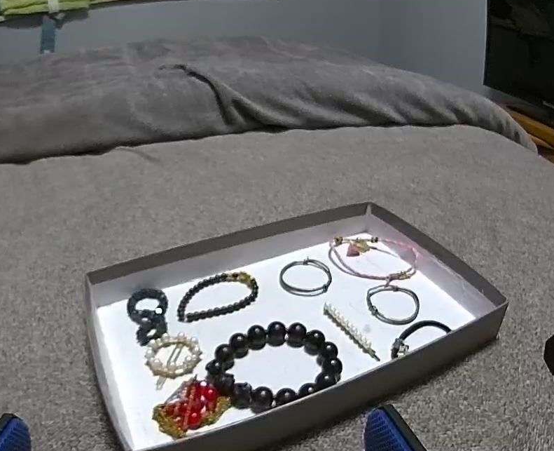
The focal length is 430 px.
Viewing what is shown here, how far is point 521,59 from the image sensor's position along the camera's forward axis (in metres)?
1.433

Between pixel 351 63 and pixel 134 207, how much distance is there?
783 millimetres

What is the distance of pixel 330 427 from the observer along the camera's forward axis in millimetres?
240

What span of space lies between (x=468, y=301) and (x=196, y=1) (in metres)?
2.234

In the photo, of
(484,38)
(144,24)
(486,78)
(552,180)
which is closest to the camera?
(552,180)

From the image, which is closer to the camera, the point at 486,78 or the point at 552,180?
the point at 552,180

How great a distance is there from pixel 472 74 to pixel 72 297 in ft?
6.966

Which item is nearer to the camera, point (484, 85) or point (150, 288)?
point (150, 288)

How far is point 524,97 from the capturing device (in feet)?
4.847

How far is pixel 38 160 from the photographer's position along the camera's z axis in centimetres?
67.0

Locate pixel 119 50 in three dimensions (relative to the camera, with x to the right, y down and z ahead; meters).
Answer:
(-0.438, -0.537, 1.149)

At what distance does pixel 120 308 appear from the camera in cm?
33.8

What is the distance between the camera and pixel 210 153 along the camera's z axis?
68.5 cm

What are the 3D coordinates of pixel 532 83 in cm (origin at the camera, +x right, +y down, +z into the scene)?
(101.7, -58.8, 141.7)

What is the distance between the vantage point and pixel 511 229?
0.488 metres

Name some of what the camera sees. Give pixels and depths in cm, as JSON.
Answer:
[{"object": "grey blanket", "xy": [93, 113], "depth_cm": 71.1}]

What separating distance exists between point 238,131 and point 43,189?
0.364 m

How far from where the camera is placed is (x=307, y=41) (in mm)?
2410
